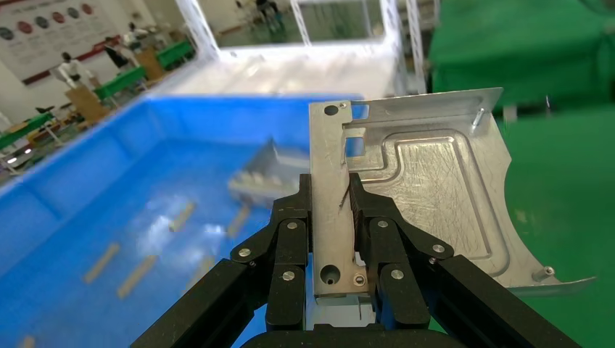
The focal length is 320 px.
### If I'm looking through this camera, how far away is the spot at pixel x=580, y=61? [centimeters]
I'd estimate 118.2 cm.

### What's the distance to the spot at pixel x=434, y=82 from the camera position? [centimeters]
That's 140.4 cm.

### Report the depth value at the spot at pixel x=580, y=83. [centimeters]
It's roughly 121.7 cm from the lens.

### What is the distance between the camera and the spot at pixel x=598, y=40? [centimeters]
It's roughly 113.7 cm from the lens.

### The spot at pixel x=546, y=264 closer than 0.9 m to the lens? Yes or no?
yes

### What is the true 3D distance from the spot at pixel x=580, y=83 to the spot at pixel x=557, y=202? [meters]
My estimate is 0.986 m.

